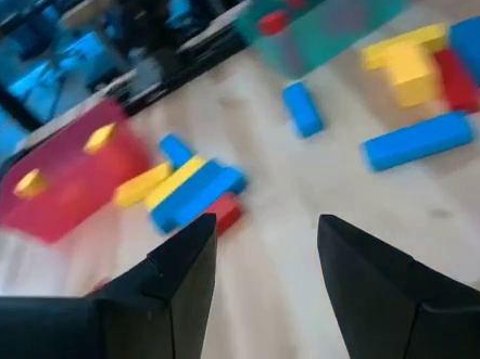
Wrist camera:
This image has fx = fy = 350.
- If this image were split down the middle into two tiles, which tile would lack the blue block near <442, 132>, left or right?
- left
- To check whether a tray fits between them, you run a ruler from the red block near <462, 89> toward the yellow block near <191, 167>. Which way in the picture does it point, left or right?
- left
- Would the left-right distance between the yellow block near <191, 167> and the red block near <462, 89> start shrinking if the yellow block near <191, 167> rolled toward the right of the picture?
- yes
